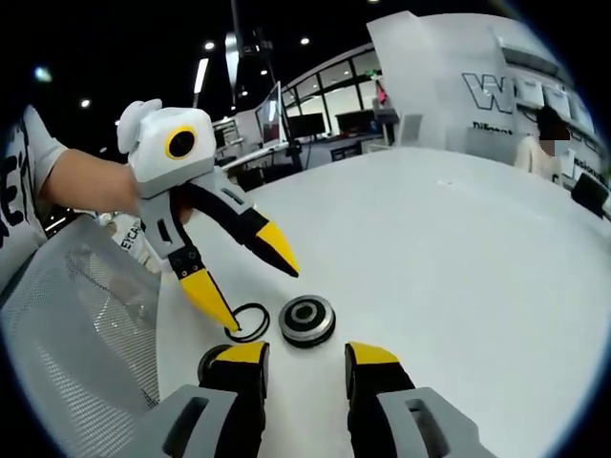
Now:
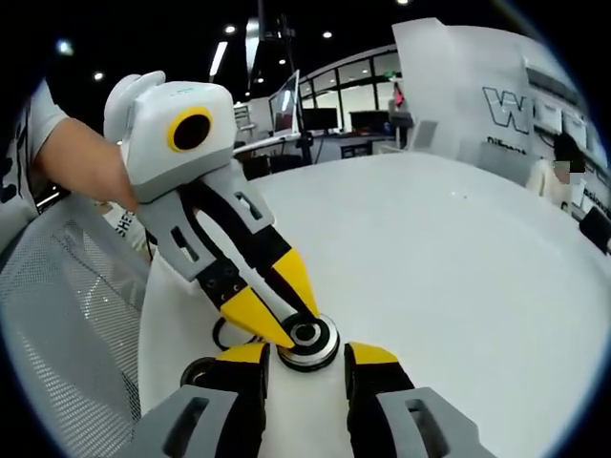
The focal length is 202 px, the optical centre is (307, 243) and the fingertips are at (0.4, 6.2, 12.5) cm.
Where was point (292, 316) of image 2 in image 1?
[291, 301]
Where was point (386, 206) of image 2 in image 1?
[374, 201]
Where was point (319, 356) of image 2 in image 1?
[316, 331]
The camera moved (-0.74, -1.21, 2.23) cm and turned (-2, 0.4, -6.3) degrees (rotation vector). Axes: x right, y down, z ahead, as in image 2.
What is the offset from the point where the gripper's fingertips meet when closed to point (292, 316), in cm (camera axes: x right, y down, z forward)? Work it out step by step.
In image 1: (291, 301)
Lens distortion: small
With the camera's turn undone = (291, 301) rotated by (2, -0.4, 6.3) degrees = (284, 291)
Parallax in y = 291 − 316 = -25 px
Pixels from centre = 291 − 243 = 48 px
Depth = (focal length × move down − pixels from centre × move ahead) / parallax = (202 × (-1.21) − 48 × 2.23) / (-25) = (-244.42 − 107.04) / (-25) = -351.46 / (-25) = 14.1 cm
Right of the camera ≈ -1.1 cm
Down from the camera ≈ 5.3 cm
Offset = (right, down, depth) − fingertips = (-1.1, 5.3, 14.1) − (0.4, 6.2, 12.5) = (-1.5, -0.9, 1.6) cm
Would closing now pinch that exact spot? maybe
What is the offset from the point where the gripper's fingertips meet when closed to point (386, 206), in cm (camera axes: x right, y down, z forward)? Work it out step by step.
In image 1: (374, 201)
Lens distortion: small
With the camera's turn undone = (374, 201) rotated by (2, -0.4, 6.3) degrees = (378, 201)
Parallax in x = 378 − 386 = -8 px, too small to triangulate
Estimated depth ≈ 31.3 cm
Right of the camera ≈ 13.0 cm
Down from the camera ≈ -6.1 cm
Offset = (right, down, depth) − fingertips = (13.0, -6.1, 31.3) − (0.4, 6.2, 12.5) = (12.6, -12.3, 18.8) cm
Would closing now pinch that exact spot? no
